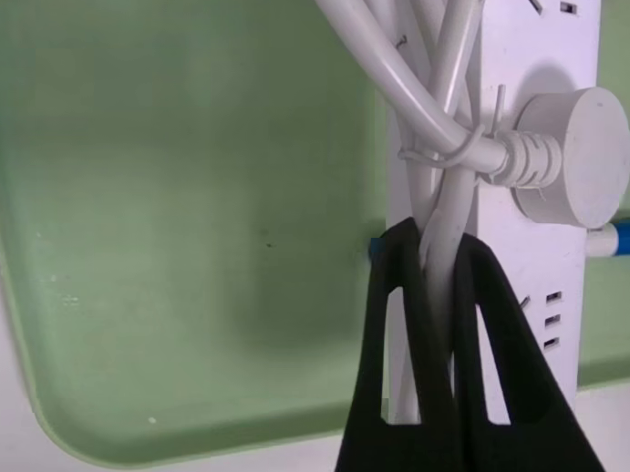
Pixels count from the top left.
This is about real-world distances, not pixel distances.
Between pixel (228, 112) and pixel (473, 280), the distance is 4.7 inches.
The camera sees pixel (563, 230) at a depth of 6.8 inches.
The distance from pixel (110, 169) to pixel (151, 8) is 2.2 inches.
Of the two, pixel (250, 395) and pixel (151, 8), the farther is pixel (250, 395).
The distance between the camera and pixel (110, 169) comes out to 8.6 inches.
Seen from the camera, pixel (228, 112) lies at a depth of 8.6 inches.
